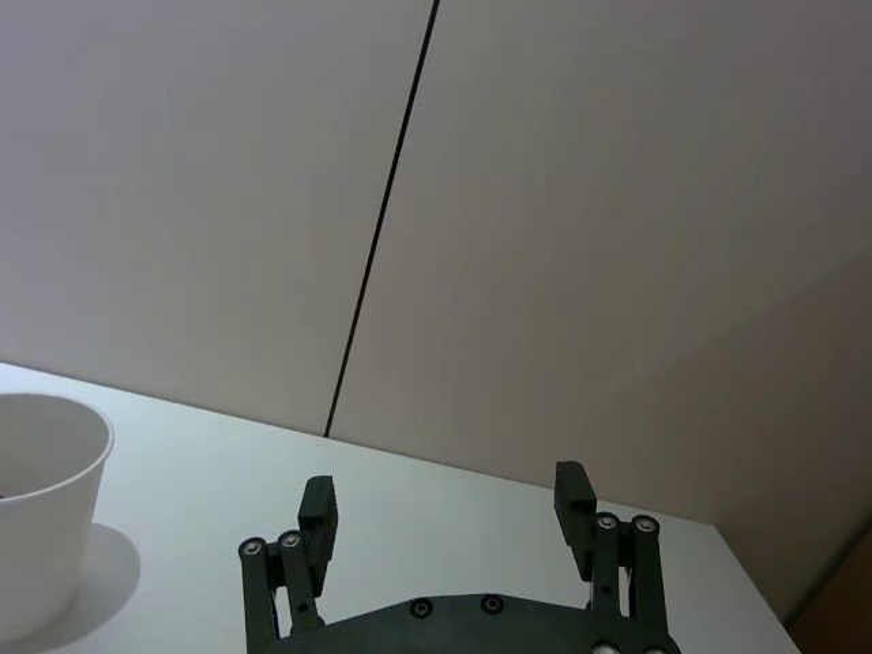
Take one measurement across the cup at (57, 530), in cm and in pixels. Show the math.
Physical size ≈ 11.9 cm
Edge pixels: (57, 397), (57, 615)
Apparent size = 615 - 397 = 218 px
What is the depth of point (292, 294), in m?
0.45
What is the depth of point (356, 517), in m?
0.44
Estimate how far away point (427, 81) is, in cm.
38.2
